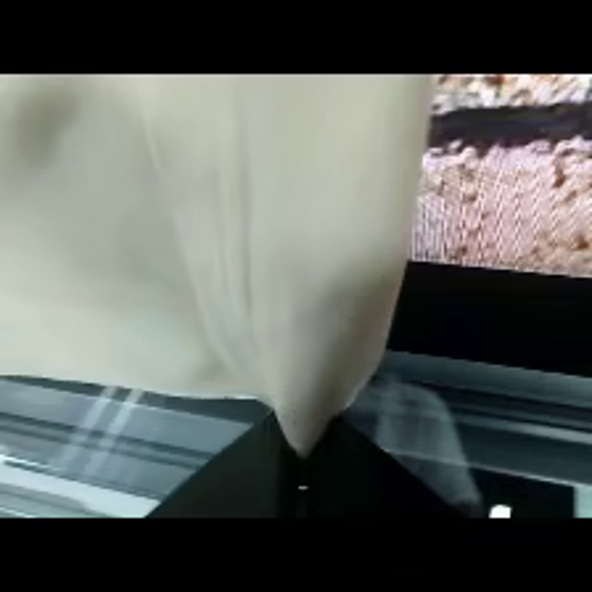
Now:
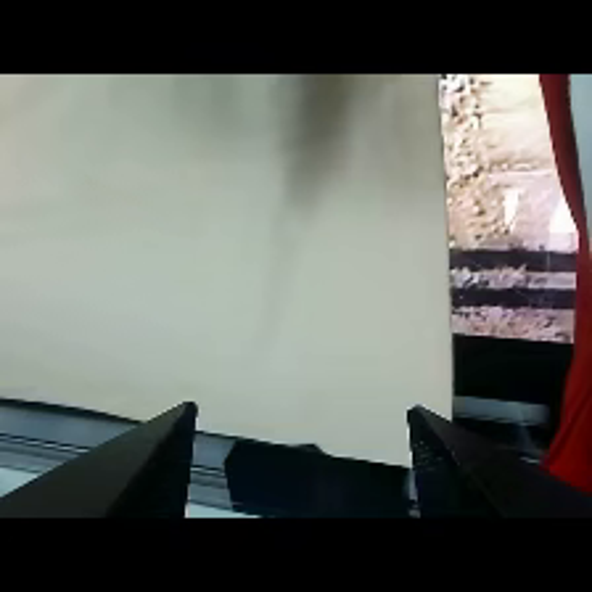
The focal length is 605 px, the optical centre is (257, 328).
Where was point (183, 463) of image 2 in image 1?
on the gripper
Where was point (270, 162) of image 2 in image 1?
out of view
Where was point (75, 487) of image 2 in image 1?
on the gripper
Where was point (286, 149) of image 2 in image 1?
out of view
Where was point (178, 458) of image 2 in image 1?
on the gripper
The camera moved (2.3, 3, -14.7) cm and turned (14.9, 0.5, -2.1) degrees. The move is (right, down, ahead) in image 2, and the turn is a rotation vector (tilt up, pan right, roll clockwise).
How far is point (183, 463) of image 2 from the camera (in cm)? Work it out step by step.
Same point in image 1: it moves with the camera, so can't triangulate
Estimated depth ≈ 15.5 cm
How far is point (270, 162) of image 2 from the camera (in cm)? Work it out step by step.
Same point in image 1: out of view, so can't triangulate
Estimated depth ≈ 24.3 cm
